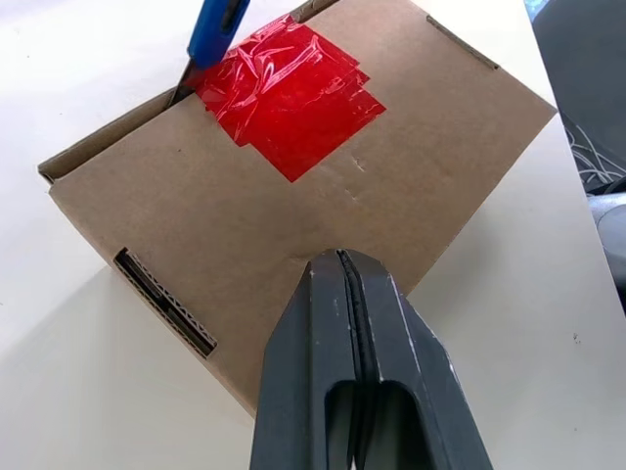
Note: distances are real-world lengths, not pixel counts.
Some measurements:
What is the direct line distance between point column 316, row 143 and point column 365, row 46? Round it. 5 centimetres
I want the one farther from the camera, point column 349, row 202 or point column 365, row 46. Point column 365, row 46
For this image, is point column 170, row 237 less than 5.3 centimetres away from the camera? No
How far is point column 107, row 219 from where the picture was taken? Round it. 10 centimetres
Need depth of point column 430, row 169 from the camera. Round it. 12 centimetres
